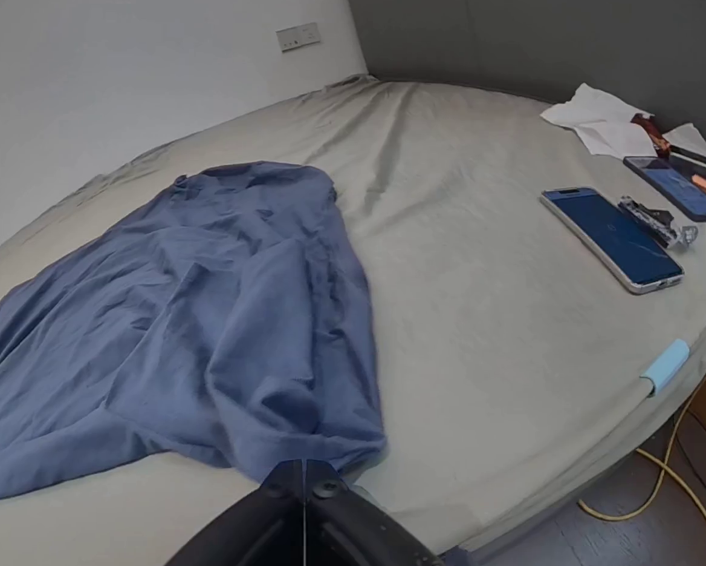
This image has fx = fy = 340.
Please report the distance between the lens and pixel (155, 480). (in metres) 0.160 metres.
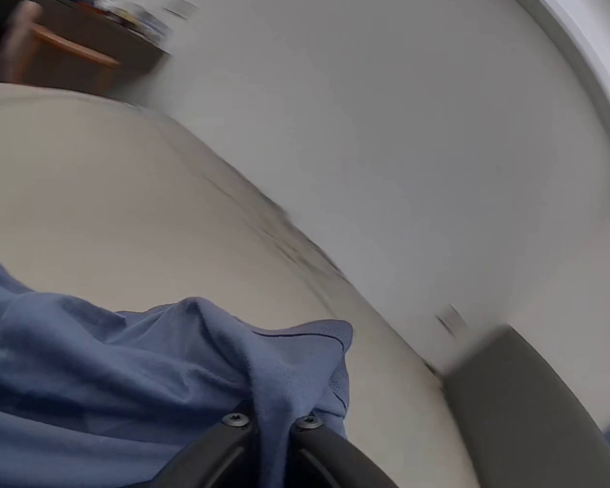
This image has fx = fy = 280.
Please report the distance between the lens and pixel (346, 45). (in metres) 1.034 metres.
